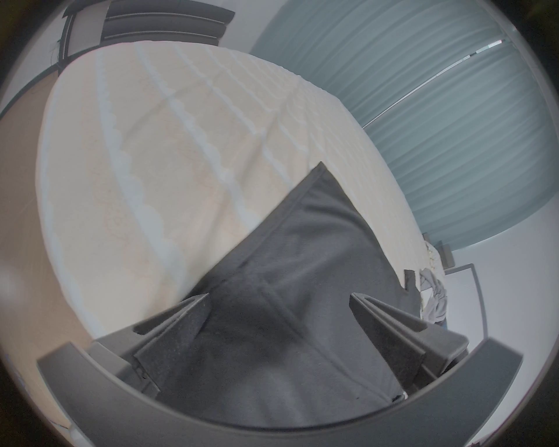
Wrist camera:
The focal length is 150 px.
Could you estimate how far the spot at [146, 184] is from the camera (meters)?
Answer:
The depth of the spot at [146, 184] is 0.089 meters.
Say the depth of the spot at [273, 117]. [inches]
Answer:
From the viewpoint of this photo, the spot at [273, 117] is 8.6 inches away.
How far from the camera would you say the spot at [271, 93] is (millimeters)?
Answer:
From the viewpoint of this photo, the spot at [271, 93] is 261 millimeters away.
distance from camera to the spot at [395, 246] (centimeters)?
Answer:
Measured from the camera, the spot at [395, 246] is 34.9 centimeters away.
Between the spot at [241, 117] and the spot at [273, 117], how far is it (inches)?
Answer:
The distance from the spot at [273, 117] to the spot at [241, 117] is 2.7 inches.
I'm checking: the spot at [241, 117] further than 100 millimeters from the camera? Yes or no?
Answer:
yes
